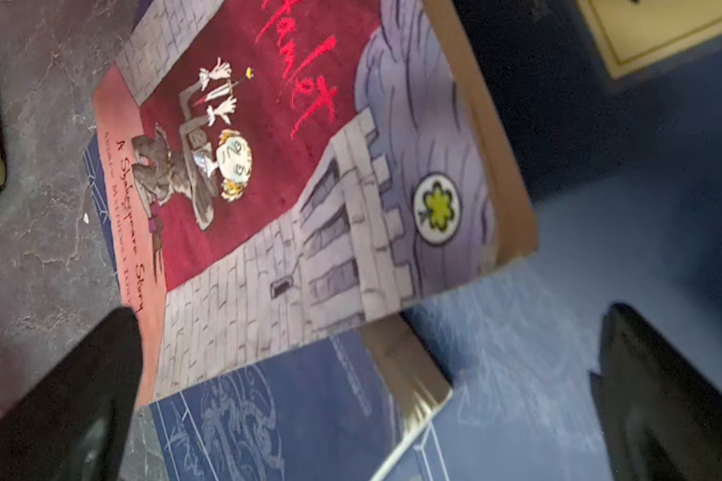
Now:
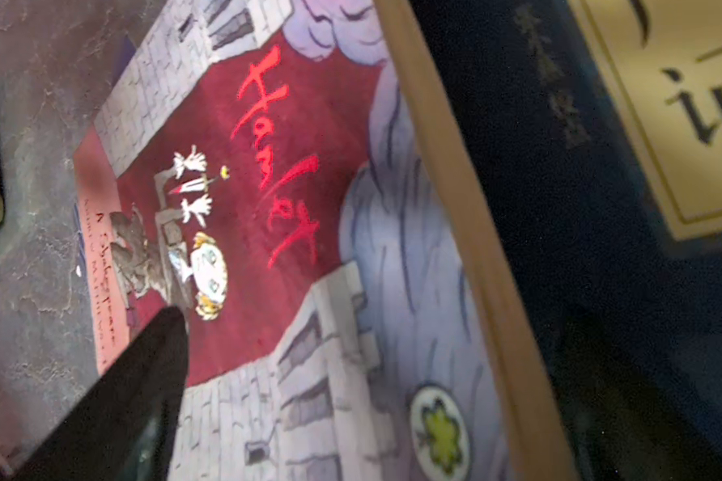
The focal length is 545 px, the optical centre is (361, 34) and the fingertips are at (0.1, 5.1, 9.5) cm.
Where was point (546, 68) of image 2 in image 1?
out of view
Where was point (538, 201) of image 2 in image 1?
[511, 67]
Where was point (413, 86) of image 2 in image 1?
out of view
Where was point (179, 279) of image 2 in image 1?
[204, 175]
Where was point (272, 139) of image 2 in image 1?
[294, 33]
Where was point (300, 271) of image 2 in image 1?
[320, 131]
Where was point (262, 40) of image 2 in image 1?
out of view
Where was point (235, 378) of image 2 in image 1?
[259, 238]
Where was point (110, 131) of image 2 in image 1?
[133, 64]
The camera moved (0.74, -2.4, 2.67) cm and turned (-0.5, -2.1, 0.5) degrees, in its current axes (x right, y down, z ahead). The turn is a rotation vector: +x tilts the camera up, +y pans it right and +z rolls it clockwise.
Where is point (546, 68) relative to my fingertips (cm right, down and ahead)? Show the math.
Match in image 1: out of view, so can't triangulate
Depth by eye ≈ 10.4 cm
Right of the camera = (x − centre x) × depth / focal length = (546 − 361) × 10.4 / 545 = 3.5 cm
Down from the camera = (y − centre y) × depth / focal length = (68 − 34) × 10.4 / 545 = 0.6 cm
From the fingertips = (right, down, depth) − fingertips = (3.5, 0.6, 10.4) − (0.1, 5.1, 9.5) = (3.4, -4.5, 0.9) cm
Between the fingers? no
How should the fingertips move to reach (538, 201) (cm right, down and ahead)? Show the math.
Match in image 1: (511, 67)
Lens distortion: small
With the camera's turn undone = (511, 67) rotated by (0.5, 2.1, -0.5) degrees = (533, 61)
Disparity in y = 61 − 201 = -140 px
Pixels from centre = 61 − 34 = 27 px
Depth = (focal length × move down − pixels from centre × move ahead) / disparity = (545 × (-2.4) − 27 × 2.67) / (-140) = (-1308 − 72.09) / (-140) = -1380.09 / (-140) = 9.9 cm
Right of the camera ≈ 3.2 cm
Down from the camera ≈ 2.8 cm
From the fingertips = (right, down, depth) − fingertips = (3.2, 2.8, 9.9) − (0.1, 5.1, 9.5) = (3.1, -2.3, 0.4) cm
Between the fingers? no
